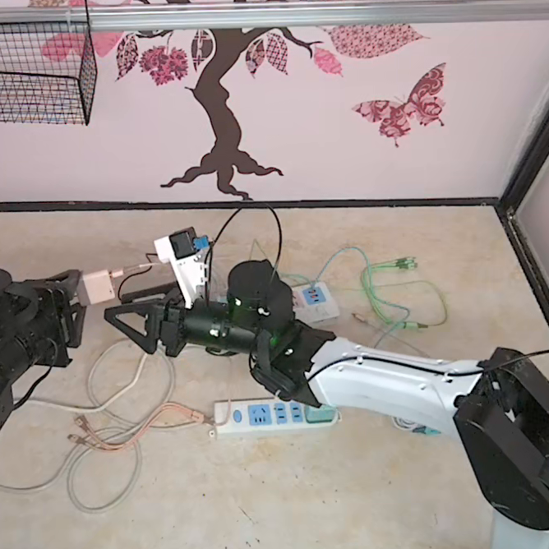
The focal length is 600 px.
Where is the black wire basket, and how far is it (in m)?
(19, 58), 0.968 m
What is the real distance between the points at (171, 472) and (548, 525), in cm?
52.7
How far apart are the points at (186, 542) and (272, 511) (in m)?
0.130
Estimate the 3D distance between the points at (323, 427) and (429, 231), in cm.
49.9
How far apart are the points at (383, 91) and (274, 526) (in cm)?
76.6
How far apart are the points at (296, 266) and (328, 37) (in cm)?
41.3
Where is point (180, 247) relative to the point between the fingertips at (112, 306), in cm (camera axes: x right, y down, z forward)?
8.9, -7.4, -5.0
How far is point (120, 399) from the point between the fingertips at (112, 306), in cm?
25.6
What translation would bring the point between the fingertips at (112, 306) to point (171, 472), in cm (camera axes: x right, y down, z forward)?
6.8, 25.6, 12.8
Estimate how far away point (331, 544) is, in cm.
82.5
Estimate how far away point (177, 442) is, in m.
0.920
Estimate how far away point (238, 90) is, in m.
1.089
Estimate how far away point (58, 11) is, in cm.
93.6
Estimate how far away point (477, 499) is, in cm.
85.7
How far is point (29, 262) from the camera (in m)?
1.152
